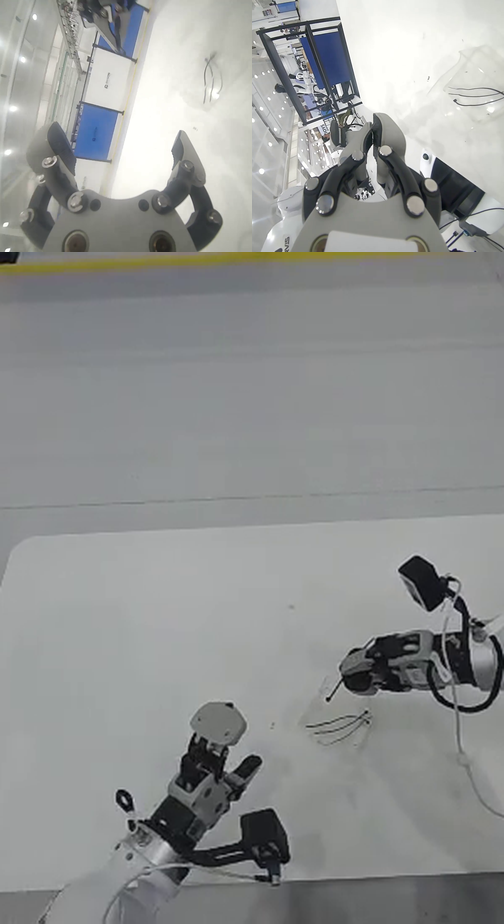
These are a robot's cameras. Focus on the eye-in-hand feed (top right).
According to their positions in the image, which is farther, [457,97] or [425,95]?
[425,95]

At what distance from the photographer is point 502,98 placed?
16.1 centimetres

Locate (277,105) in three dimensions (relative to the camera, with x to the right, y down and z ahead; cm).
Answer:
(-389.6, -80.7, 428.6)

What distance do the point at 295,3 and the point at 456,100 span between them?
5531 mm

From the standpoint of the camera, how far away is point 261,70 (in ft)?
12.996

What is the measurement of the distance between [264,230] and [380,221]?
4.599 m

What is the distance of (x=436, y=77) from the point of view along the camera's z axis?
0.748 ft

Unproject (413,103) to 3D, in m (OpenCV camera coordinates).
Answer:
(0.095, -0.062, 0.309)

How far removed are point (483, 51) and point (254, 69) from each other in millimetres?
6183

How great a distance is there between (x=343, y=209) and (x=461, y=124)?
24.5 cm

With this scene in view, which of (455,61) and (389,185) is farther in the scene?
(455,61)

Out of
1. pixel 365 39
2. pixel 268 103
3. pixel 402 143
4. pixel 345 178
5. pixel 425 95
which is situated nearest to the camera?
pixel 345 178

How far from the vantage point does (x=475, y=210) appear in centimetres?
66.6

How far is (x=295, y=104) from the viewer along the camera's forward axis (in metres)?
1.014

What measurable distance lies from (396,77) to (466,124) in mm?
210

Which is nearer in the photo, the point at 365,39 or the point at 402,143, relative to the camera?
the point at 402,143

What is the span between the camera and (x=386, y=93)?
0.407 m

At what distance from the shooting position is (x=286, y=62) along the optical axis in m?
3.543

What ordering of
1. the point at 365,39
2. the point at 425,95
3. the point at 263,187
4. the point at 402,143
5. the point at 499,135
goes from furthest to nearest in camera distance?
the point at 263,187
the point at 365,39
the point at 425,95
the point at 499,135
the point at 402,143

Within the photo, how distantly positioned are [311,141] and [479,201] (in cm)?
489.1

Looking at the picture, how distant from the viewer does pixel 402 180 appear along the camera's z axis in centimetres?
7.1

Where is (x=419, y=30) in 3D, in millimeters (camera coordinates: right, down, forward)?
(83, -192, 218)

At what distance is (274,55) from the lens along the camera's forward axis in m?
0.903
